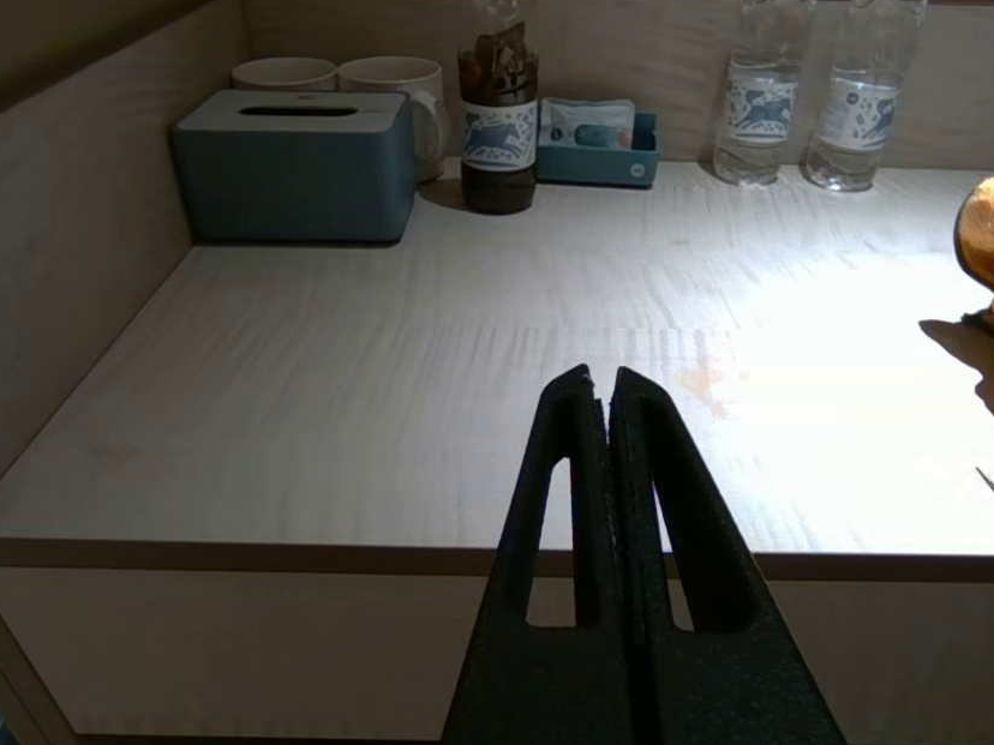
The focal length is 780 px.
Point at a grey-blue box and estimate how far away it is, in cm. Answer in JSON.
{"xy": [297, 172], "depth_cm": 56.9}
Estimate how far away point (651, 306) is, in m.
0.545
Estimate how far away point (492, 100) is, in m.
0.606
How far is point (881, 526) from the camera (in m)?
0.380
